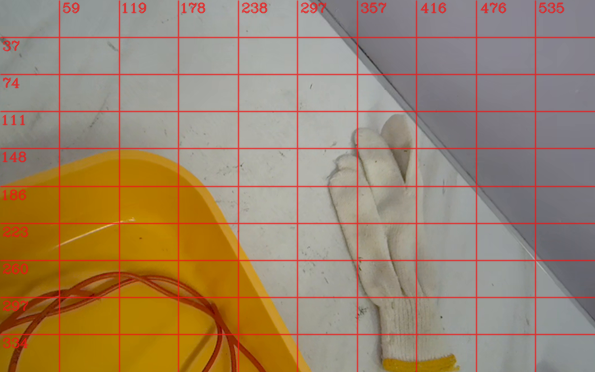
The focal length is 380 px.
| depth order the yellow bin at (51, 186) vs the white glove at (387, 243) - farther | the white glove |
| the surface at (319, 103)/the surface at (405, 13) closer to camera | the surface at (319, 103) |
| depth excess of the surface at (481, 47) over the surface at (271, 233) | 12.5 cm |
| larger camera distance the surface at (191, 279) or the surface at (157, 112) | the surface at (157, 112) |
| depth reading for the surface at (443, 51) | 44.6 cm |
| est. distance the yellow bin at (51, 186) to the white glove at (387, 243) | 24.9 cm |
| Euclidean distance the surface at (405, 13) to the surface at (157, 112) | 29.6 cm |
